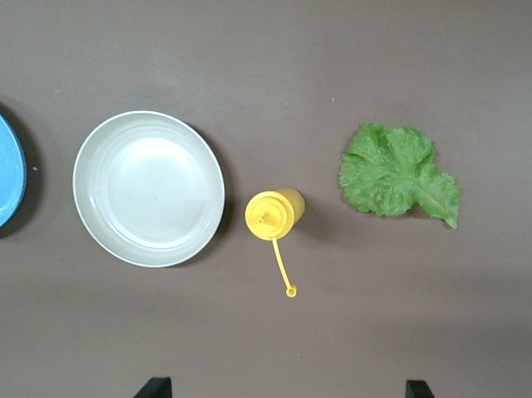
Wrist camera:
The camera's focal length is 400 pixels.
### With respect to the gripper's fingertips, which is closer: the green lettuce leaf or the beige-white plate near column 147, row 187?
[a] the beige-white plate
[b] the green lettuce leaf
b

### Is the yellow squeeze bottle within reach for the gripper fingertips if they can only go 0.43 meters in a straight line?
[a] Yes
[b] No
a

